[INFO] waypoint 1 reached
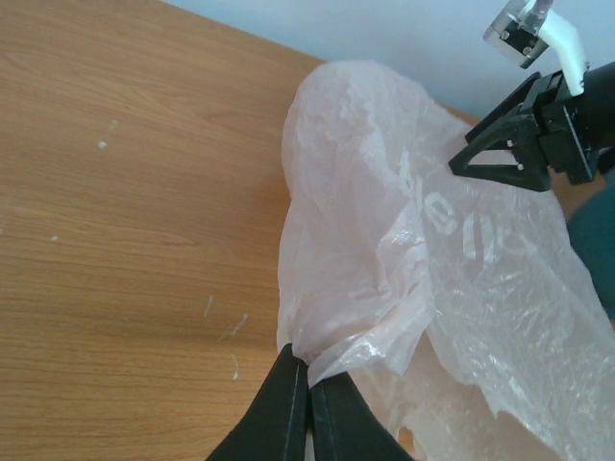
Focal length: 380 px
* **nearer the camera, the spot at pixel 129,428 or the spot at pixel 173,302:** the spot at pixel 129,428
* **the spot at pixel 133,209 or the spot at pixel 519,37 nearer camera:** the spot at pixel 519,37
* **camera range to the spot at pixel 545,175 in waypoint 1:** 28.1 centimeters
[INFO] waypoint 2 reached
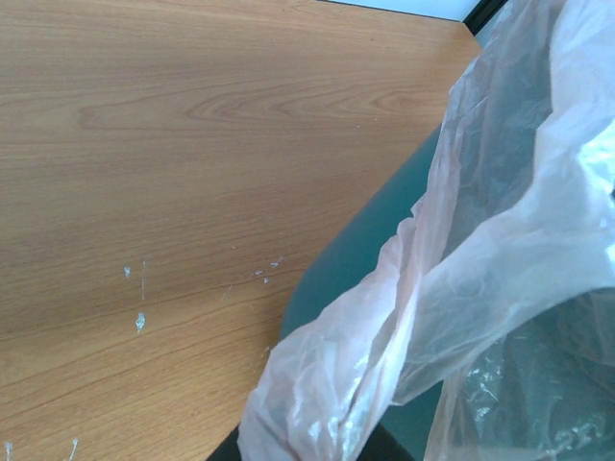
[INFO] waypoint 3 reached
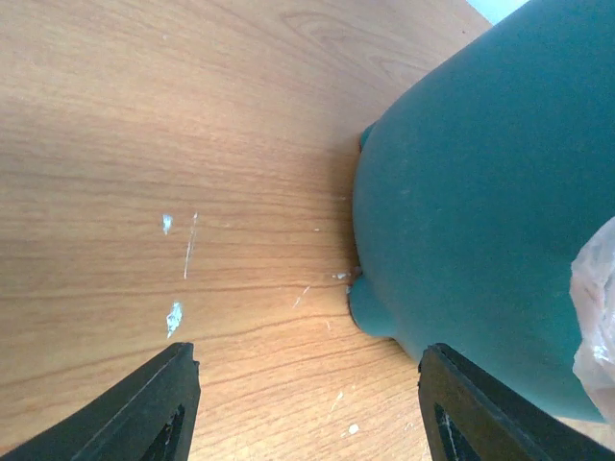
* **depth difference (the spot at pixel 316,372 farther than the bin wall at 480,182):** 5.4 centimeters
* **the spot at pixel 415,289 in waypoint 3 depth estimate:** 15.9 centimeters
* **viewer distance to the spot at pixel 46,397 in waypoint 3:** 11.4 centimeters
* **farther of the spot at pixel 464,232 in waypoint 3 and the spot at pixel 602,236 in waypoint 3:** the spot at pixel 464,232 in waypoint 3
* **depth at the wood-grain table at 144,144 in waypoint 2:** 32.5 centimeters
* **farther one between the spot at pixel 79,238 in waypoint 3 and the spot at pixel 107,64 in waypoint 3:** the spot at pixel 107,64 in waypoint 3
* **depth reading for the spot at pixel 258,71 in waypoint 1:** 50.9 centimeters
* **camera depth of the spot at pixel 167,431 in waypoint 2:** 24.1 centimeters
